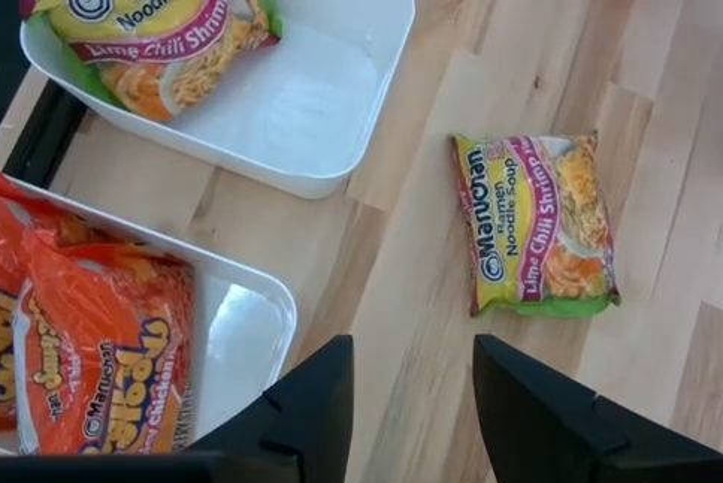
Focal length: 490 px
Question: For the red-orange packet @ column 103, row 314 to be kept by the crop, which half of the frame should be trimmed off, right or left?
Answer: right

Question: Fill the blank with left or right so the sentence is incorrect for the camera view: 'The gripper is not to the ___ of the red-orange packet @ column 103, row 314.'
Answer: right

